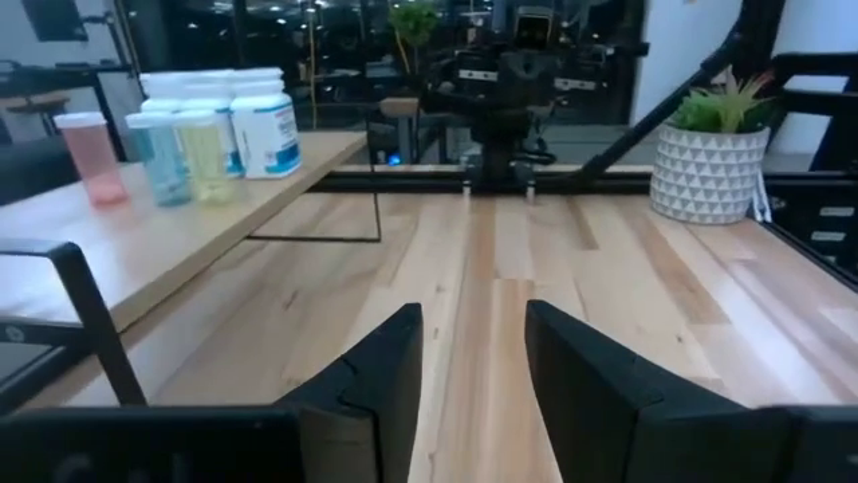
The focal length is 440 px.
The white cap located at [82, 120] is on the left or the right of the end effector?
Left.
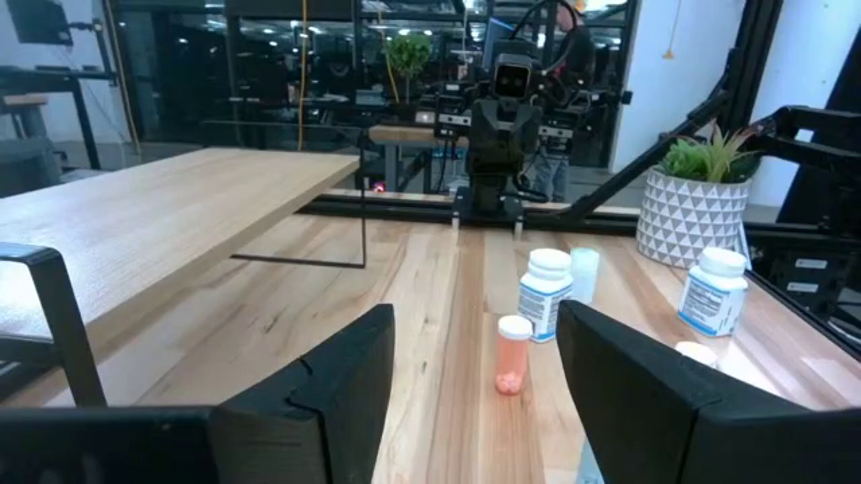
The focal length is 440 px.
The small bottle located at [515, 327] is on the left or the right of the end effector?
Right.
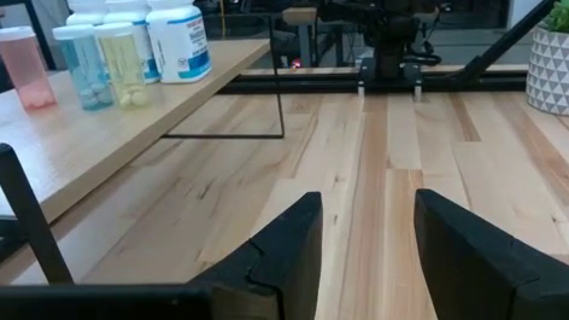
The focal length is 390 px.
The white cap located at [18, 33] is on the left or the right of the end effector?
Left.
